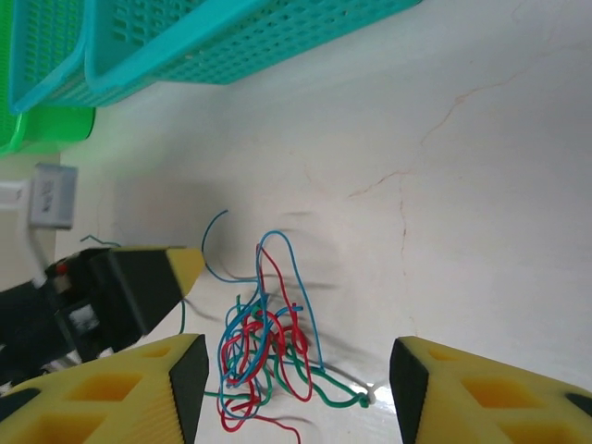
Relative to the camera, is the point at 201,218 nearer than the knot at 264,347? Nope.
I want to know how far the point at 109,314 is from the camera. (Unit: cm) ~22.4 cm.
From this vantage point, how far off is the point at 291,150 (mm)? ~270 mm.
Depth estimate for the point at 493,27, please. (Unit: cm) ~18.1 cm.
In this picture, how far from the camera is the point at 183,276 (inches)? ~10.0 in.
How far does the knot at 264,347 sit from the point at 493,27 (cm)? ~22.9 cm.
